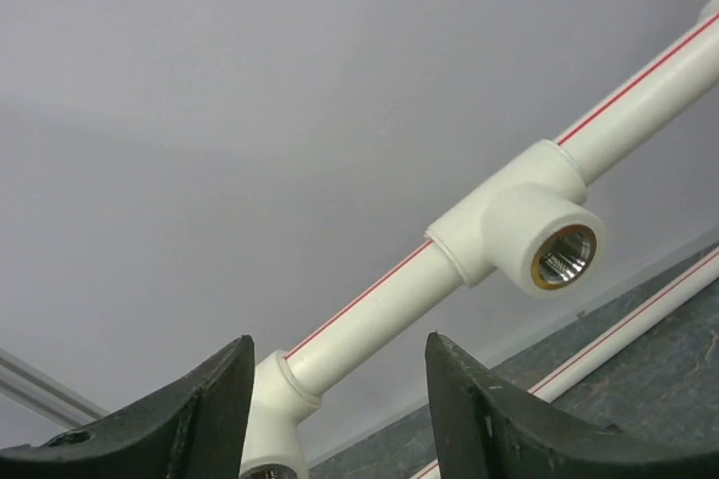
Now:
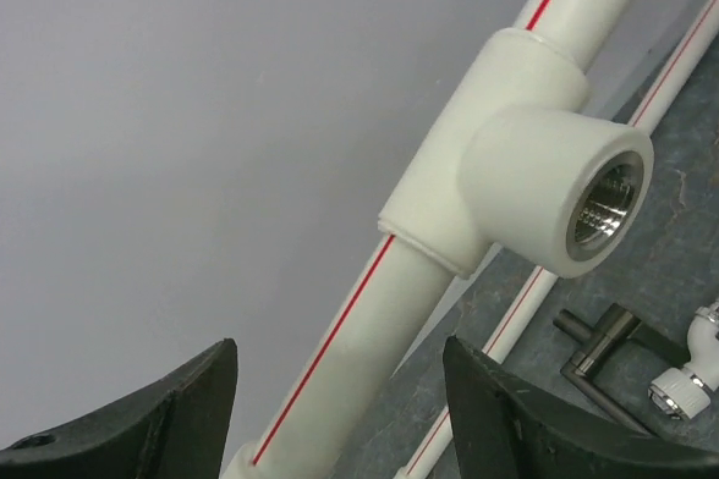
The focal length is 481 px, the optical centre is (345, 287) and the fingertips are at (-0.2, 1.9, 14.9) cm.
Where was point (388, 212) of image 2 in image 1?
[434, 226]
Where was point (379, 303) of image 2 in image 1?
[406, 284]
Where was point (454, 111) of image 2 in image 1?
[495, 175]
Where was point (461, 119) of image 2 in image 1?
[497, 181]
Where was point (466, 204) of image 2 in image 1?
[482, 233]
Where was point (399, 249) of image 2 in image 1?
[432, 250]
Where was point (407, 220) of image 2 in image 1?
[444, 233]
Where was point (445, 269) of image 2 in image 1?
[457, 272]
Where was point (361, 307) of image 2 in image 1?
[393, 283]
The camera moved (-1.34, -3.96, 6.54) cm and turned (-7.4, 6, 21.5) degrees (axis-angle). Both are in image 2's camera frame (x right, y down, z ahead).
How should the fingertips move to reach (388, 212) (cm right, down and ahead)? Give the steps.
Same point in image 1: (434, 226)
Lens distortion: small
Without the rotation = (434, 226) rotated by (7.4, -6, -21.5) degrees = (345, 144)
Disparity in y = 144 - 212 = -68 px
Pixels from centre = 144 - 287 = -143 px
Depth = (focal length * move down - pixels from centre * move ahead) / disparity = (481 * (-3.96) - (-143) * 6.54) / (-68) = (-1904.76 - (-935.22)) / (-68) = -969.54 / (-68) = 14.3 cm
Right of the camera = (x - centre x) * depth / focal length = (388 - 345) * 14.3 / 481 = 1.3 cm
Down from the camera = (y - centre y) * depth / focal length = (212 - 287) * 14.3 / 481 = -2.2 cm
From the fingertips = (right, down, depth) - fingertips = (1.3, -2.2, 14.3) - (-0.2, 1.9, 14.9) = (1.5, -4.1, -0.6) cm
Between the fingers? no
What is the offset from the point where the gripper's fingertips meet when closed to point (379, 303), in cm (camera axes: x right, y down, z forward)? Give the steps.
Same point in image 1: (406, 284)
Lens distortion: small
Without the rotation = (406, 284) rotated by (7.4, -6, -21.5) degrees = (340, 210)
Disparity in y = 210 - 303 = -93 px
Pixels from centre = 210 - 287 = -77 px
Depth = (focal length * move down - pixels from centre * move ahead) / disparity = (481 * (-3.96) - (-77) * 6.54) / (-93) = (-1904.76 - (-503.58)) / (-93) = -1401.18 / (-93) = 15.1 cm
Right of the camera = (x - centre x) * depth / focal length = (379 - 345) * 15.1 / 481 = 1.1 cm
Down from the camera = (y - centre y) * depth / focal length = (303 - 287) * 15.1 / 481 = 0.5 cm
From the fingertips = (right, down, depth) - fingertips = (1.1, 0.5, 15.1) - (-0.2, 1.9, 14.9) = (1.3, -1.4, 0.2) cm
Between the fingers? maybe
